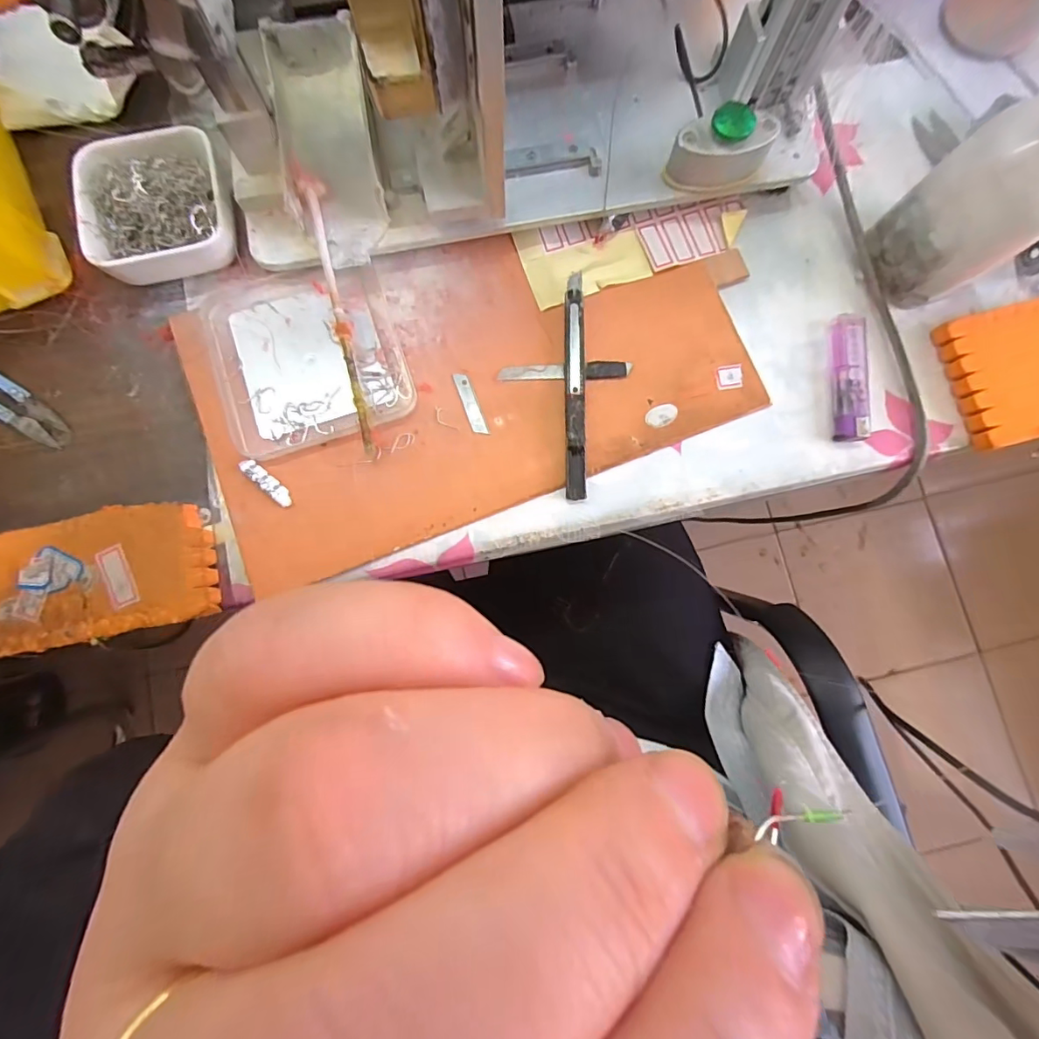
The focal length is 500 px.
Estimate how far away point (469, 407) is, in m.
0.30
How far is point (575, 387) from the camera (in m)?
0.29
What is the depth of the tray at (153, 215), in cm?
30.7
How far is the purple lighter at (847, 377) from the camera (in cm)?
30.0
